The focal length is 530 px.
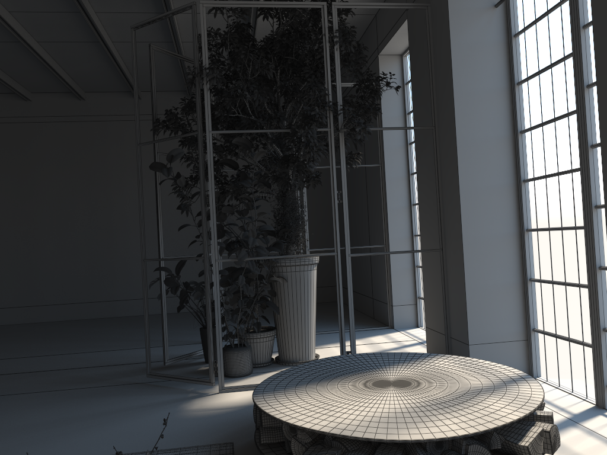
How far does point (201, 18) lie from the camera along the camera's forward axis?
15.0ft

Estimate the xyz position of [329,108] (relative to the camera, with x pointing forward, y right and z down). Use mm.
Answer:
(4727, 232, -1069)

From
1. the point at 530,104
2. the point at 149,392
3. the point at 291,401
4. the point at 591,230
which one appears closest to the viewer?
the point at 291,401

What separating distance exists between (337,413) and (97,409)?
244 cm

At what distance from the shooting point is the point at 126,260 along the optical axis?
396 inches

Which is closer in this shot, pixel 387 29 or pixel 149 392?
pixel 149 392

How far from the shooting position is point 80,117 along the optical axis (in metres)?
10.0

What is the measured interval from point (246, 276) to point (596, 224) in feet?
10.8

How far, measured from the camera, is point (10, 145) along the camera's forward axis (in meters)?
9.84

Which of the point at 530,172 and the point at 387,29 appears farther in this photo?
the point at 387,29

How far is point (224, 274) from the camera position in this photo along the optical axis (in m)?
4.92

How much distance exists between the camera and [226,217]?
553cm

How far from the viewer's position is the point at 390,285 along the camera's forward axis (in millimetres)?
7214

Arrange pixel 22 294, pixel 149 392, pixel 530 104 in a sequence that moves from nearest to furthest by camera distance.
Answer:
pixel 530 104
pixel 149 392
pixel 22 294

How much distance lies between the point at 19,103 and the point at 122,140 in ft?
6.48

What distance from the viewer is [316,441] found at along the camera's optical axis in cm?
266

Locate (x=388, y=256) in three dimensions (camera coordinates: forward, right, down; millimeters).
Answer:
(7231, 1170, 404)

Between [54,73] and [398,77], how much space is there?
5508 mm

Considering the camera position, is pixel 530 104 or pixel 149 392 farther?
pixel 149 392

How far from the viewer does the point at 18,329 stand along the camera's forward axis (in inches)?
358

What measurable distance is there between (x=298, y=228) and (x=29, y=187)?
6.69m

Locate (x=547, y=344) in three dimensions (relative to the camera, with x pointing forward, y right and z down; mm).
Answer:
(4289, 1990, 955)

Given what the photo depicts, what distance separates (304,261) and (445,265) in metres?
1.39
